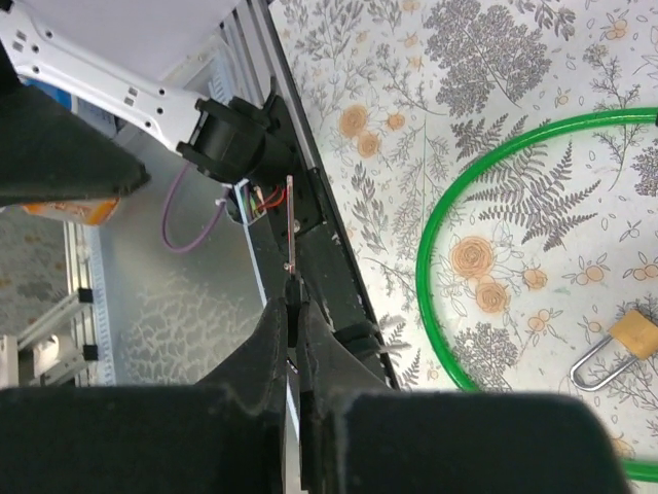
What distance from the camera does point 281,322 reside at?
11.6 centimetres

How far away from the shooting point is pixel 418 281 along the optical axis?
441 mm

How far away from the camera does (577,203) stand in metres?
0.389

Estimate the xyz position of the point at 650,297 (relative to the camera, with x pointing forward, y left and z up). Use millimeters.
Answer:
(352, -243, -39)

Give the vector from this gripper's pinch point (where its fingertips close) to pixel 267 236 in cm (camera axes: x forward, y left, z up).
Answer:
(42.0, 6.8, 3.4)

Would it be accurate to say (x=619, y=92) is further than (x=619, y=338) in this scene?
Yes

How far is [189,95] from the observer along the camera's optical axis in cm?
43.7

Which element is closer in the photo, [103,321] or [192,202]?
[192,202]

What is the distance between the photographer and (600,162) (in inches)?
15.17

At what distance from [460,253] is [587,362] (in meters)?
0.137

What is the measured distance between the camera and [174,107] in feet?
1.423

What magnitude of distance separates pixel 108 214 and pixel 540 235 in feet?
2.281

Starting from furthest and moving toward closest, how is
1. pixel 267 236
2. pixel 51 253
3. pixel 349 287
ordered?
pixel 51 253 → pixel 267 236 → pixel 349 287

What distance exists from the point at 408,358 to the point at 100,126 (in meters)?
0.701

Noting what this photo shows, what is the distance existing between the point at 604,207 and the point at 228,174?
0.345 metres

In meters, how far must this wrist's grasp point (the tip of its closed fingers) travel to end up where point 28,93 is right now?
0.132

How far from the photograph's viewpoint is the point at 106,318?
29.12 inches

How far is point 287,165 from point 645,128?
349 millimetres

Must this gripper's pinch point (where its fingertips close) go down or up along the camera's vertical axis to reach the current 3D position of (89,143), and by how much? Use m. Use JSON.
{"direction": "up", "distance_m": 0.056}

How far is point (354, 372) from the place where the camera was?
3.41 inches

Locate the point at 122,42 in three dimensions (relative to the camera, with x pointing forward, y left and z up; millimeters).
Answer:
(681, 327, 323)

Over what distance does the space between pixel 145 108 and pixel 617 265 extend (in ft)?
1.446

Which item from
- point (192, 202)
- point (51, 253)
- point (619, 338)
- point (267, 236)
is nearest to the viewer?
point (619, 338)

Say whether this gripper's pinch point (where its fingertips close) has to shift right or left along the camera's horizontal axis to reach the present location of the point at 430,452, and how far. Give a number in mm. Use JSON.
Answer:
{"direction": "right", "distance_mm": 19}

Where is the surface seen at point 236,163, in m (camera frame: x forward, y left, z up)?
(0.464, 0.098, 0.088)

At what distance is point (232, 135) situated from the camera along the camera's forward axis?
0.449 m
